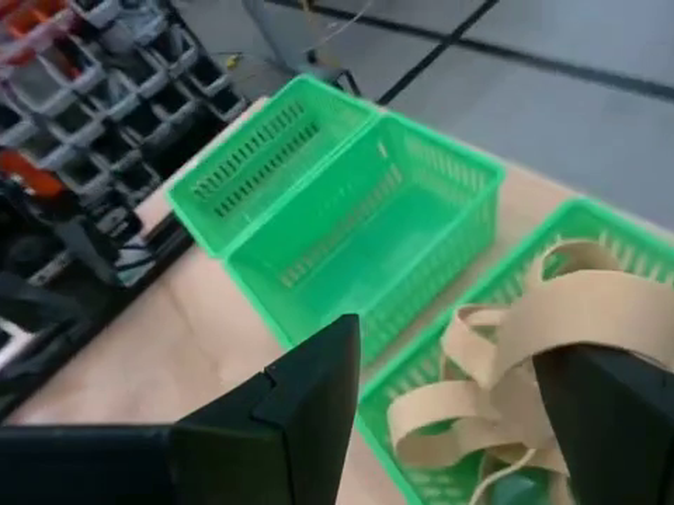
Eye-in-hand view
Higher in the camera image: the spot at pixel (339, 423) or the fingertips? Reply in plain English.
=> In the camera image, the fingertips appear higher than the spot at pixel (339, 423).
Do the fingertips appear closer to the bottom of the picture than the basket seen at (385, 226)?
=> Yes.
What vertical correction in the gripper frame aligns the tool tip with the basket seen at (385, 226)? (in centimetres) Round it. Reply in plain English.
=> The gripper should go 4 cm down.
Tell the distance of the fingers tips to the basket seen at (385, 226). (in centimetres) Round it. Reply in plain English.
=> Something like 23 cm.
